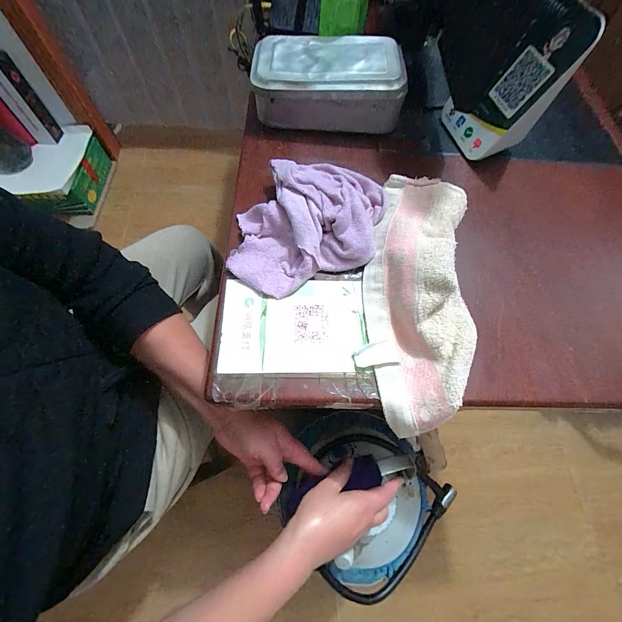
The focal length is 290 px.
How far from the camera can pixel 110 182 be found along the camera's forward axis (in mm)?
1239

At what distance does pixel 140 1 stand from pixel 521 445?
1.74 metres

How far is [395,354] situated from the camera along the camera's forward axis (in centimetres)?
28.7

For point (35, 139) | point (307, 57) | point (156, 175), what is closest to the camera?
point (307, 57)

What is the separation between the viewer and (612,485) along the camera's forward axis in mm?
891

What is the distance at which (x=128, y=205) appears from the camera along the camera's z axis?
1.28 meters

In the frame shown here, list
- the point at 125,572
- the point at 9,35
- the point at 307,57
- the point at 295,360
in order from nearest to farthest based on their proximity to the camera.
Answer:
the point at 295,360 → the point at 307,57 → the point at 125,572 → the point at 9,35

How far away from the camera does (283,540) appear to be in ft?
1.02

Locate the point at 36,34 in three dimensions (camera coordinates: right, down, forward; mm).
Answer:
(-832, -838, 880)

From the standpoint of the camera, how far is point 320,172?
0.35 m

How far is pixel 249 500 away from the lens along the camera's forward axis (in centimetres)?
88.1

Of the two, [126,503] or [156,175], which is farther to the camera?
[156,175]

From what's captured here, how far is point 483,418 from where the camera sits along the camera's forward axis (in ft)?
3.18

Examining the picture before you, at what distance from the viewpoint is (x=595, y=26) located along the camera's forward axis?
0.27m

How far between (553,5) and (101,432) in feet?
2.22

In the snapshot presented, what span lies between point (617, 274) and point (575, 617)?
90.5 cm

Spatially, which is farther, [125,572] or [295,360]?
[125,572]

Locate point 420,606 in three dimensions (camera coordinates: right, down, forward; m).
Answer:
(0.290, 0.781, 0.770)

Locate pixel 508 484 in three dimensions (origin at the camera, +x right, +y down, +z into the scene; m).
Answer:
(0.603, 0.530, 0.887)

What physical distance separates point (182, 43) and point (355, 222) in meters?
0.97

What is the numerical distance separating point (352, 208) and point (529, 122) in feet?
0.84

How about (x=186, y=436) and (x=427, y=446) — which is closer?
(x=186, y=436)

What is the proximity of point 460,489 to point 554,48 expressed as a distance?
1016 mm
